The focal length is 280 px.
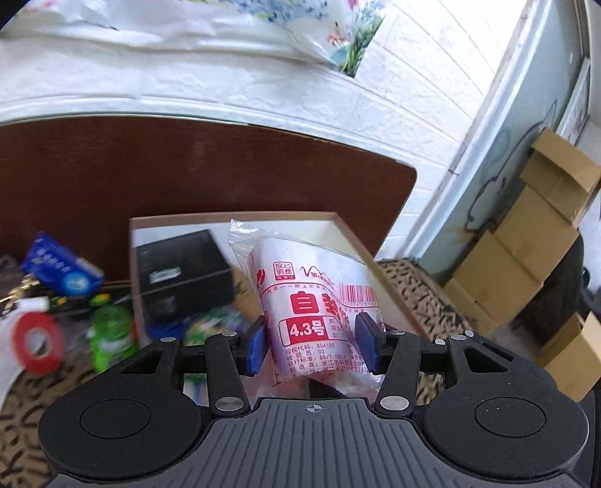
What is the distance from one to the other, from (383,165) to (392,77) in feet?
0.497

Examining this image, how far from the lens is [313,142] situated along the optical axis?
344mm

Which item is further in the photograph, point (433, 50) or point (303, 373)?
point (433, 50)

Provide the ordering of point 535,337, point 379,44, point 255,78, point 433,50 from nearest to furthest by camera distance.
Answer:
point 255,78 < point 379,44 < point 433,50 < point 535,337

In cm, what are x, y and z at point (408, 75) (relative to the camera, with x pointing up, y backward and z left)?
(29.8, -37.9, -16.1)

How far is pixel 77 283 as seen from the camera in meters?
0.259

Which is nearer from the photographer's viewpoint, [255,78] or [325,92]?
[255,78]

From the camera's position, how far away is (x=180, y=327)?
0.861 feet

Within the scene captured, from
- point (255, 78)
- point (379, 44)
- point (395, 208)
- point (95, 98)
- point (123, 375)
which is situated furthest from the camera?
point (395, 208)

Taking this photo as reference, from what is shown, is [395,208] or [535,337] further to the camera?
[535,337]

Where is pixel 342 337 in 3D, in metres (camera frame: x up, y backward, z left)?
(-0.040, -0.131, -0.015)

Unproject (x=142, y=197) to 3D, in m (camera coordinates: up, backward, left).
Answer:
(0.064, -0.269, 0.191)

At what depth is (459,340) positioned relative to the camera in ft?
0.295

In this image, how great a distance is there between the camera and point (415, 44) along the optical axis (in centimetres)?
33.5

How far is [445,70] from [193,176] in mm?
482

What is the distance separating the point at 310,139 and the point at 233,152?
0.334 feet

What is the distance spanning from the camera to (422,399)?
35.7cm

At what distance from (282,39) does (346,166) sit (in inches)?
8.29

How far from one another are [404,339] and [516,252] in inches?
45.60

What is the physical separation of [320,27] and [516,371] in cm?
30.7

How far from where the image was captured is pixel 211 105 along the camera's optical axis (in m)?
0.273

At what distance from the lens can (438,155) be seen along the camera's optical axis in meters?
0.580

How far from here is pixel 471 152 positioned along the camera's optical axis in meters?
0.610
